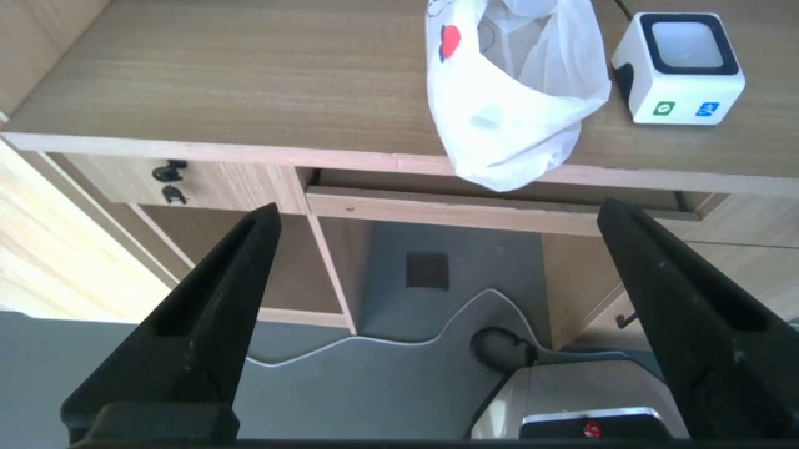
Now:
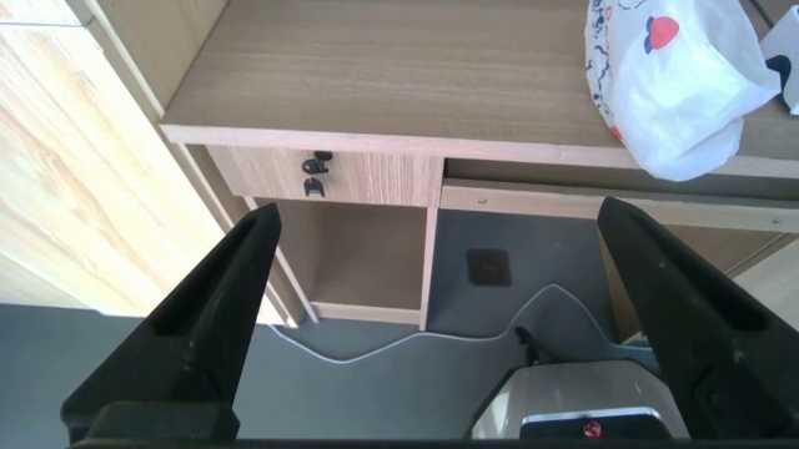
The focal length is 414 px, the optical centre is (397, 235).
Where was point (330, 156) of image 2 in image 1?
[184, 164]
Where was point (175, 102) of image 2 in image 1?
[22, 110]
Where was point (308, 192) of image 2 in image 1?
[170, 199]
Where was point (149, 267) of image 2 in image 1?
[55, 271]
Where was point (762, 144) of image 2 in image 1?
[604, 152]
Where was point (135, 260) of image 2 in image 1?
[39, 264]
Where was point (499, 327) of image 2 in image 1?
[434, 331]
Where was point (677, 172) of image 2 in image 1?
[494, 181]
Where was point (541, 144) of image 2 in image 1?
[374, 152]
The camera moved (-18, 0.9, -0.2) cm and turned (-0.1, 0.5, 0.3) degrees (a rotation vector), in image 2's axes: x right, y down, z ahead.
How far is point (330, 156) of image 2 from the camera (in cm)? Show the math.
In image 1: (184, 164)
Lens distortion: small
With the camera's turn undone = (184, 164) rotated by (0.1, -0.5, -0.3) degrees = (179, 164)
Parallax in x = 179 − 330 = -151 px
Pixels from centre = 179 − 397 = -218 px
Depth = (focal length × move right − pixels from centre × move ahead) ÷ parallax = (414 × (-18) − (-218) × (-0.2)) ÷ (-151) = (-7452 − 43.6) ÷ (-151) = -7495.6 ÷ (-151) = 49.6 cm
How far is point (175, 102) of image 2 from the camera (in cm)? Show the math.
In image 1: (22, 110)
Lens distortion: small
With the camera's turn undone = (22, 110) rotated by (0.1, -0.5, -0.3) degrees = (15, 110)
Parallax in x = 15 − 175 = -160 px
Pixels from centre = 15 − 397 = -382 px
Depth = (focal length × move right − pixels from centre × move ahead) ÷ parallax = (414 × (-18) − (-382) × (-0.2)) ÷ (-160) = (-7452 − 76.4) ÷ (-160) = -7528.4 ÷ (-160) = 47.1 cm
